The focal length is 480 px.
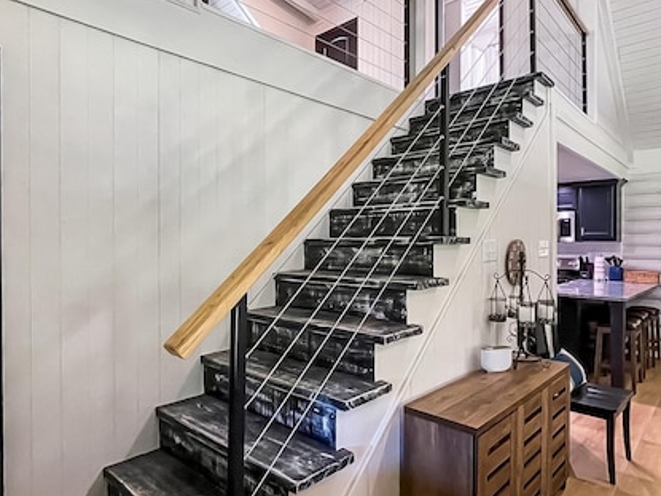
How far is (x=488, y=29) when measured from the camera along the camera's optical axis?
5.93 m

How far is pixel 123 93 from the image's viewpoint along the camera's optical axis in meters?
2.16

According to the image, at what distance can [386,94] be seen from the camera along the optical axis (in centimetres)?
344

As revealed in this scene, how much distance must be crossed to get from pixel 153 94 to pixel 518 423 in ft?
7.16

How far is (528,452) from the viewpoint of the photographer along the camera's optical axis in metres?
2.12

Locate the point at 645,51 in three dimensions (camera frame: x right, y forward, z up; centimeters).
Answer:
(306, 470, 188)

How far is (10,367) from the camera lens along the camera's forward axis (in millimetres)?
1812

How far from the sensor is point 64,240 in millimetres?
1960

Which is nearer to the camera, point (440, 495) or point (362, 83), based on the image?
point (440, 495)

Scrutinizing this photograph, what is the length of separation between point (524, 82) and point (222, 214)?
2214 millimetres

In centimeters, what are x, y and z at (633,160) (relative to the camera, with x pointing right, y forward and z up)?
(385, 607, 110)

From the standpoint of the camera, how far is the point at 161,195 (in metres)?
2.25

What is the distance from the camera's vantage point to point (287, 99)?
9.17 feet

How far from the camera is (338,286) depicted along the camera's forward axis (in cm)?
237

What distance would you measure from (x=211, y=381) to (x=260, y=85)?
5.13ft

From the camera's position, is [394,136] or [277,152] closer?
[277,152]

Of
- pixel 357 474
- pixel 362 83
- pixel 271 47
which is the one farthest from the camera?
pixel 362 83

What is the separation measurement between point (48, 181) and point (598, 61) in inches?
183

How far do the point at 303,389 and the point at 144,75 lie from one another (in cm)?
153

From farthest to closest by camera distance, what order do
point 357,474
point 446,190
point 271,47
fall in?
point 271,47, point 446,190, point 357,474

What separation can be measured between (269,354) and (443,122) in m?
1.38

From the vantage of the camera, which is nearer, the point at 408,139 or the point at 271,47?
the point at 271,47

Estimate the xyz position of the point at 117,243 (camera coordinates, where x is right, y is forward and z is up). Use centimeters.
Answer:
(-91, 210, 1)
